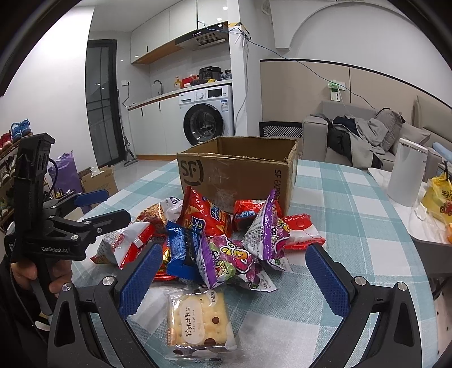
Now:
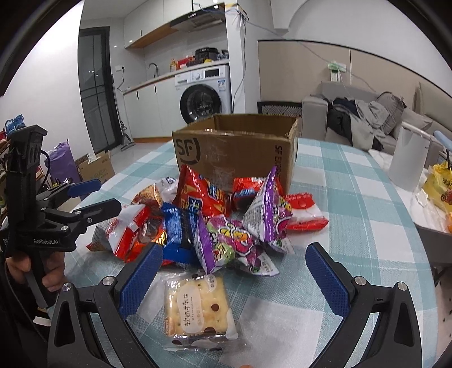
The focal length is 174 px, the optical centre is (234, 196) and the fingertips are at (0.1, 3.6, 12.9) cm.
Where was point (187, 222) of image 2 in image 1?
[191, 241]
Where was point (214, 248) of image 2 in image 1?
[216, 265]
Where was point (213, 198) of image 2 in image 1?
[216, 219]
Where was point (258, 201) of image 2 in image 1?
[258, 223]
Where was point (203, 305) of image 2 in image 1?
[204, 318]
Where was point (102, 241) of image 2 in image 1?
[107, 255]
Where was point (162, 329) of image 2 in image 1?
[164, 339]
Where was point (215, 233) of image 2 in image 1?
[217, 252]
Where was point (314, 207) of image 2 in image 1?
[312, 227]
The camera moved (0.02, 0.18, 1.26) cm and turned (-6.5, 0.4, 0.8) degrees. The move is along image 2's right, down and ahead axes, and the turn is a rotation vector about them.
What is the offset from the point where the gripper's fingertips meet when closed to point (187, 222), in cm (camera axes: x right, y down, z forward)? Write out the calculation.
Match in image 1: (191, 241)
Lens distortion: small
Without the rotation = (191, 241) rotated by (6.5, -0.4, -0.8) degrees = (191, 221)
Shift in x = 191 - 187 = 4 px, too small to triangulate
Depth: about 18.7 cm
Right of the camera: about -5.2 cm
Down from the camera: about 3.0 cm
Offset = (right, down, depth) - fingertips = (-5.2, 3.0, 18.7) - (0.1, 3.6, 12.9) = (-5.3, -0.6, 5.8) cm
Between the fingers? no
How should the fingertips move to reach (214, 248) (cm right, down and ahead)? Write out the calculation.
Match in image 1: (216, 265)
Lens distortion: small
Without the rotation = (216, 265) rotated by (6.5, -0.4, -0.8) degrees = (216, 243)
Shift in y = 243 - 248 = -5 px, too small to triangulate
Depth: about 13.5 cm
Right of the camera: about -1.6 cm
Down from the camera: about 4.2 cm
Offset = (right, down, depth) - fingertips = (-1.6, 4.2, 13.5) - (0.1, 3.6, 12.9) = (-1.7, 0.6, 0.6) cm
Between the fingers? yes
